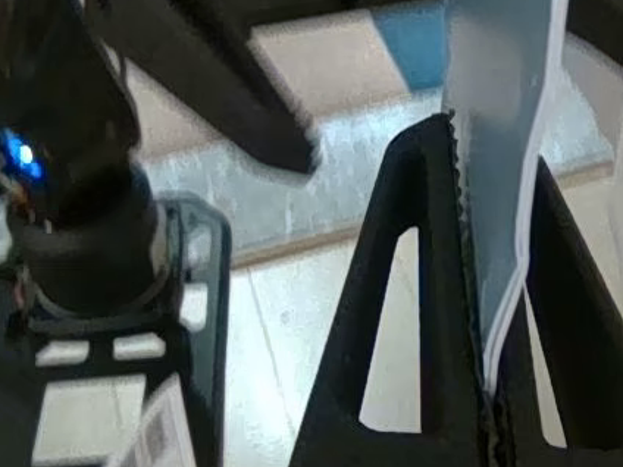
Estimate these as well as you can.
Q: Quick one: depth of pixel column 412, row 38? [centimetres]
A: 160.5 cm
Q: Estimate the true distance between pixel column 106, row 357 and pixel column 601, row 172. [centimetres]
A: 96.2 cm
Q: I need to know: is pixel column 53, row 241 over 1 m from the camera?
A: No
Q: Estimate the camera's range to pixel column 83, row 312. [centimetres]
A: 58.5 cm
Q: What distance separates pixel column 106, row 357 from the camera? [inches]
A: 23.1 in
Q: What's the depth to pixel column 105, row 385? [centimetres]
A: 57.9 cm
